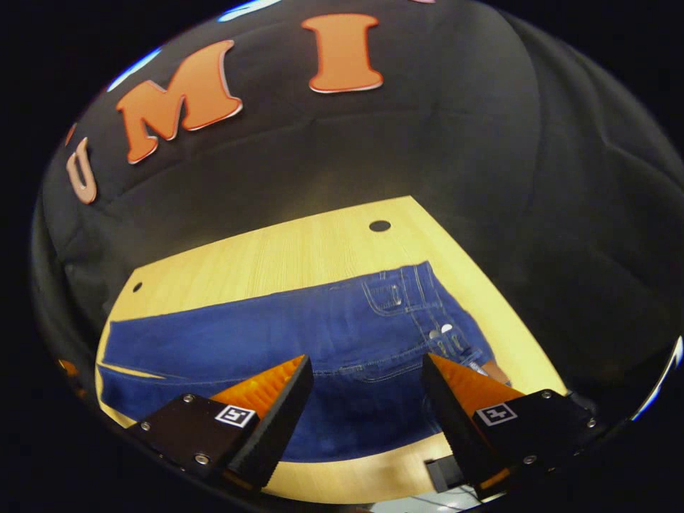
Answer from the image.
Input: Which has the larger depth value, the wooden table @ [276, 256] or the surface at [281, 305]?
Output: wooden table @ [276, 256]
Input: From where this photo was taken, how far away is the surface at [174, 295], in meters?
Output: 0.466
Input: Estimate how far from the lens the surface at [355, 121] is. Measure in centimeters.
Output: 44.6
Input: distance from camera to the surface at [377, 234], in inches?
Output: 20.0
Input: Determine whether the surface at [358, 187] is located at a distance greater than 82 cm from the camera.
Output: nope
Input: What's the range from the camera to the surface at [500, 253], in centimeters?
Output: 63.1
